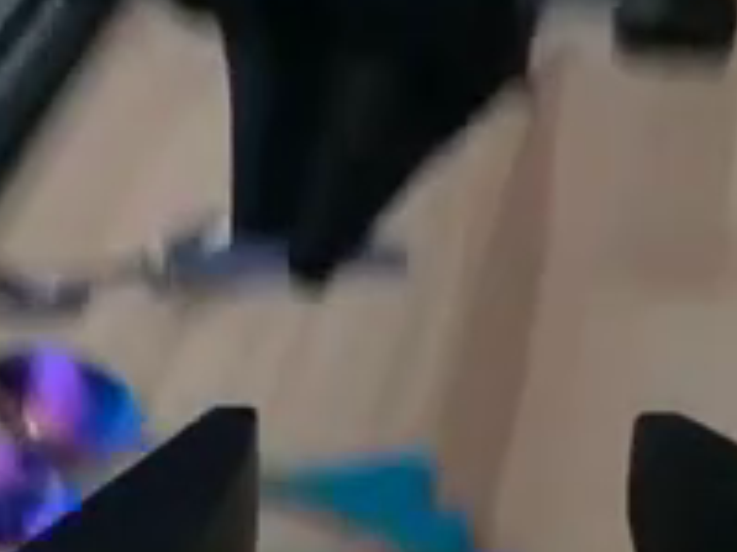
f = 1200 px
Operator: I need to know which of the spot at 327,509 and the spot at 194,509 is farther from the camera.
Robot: The spot at 327,509.
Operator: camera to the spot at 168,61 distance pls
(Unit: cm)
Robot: Approx. 63.5 centimetres.
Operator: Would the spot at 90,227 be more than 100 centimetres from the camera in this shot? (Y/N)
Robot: N.
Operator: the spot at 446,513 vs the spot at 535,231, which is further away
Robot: The spot at 535,231.
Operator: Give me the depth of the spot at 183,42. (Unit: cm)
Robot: Approx. 64.3 centimetres.
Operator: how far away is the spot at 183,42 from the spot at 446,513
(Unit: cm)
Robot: Approx. 33.3 centimetres.
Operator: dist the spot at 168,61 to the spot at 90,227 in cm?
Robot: Approx. 12.3 centimetres.
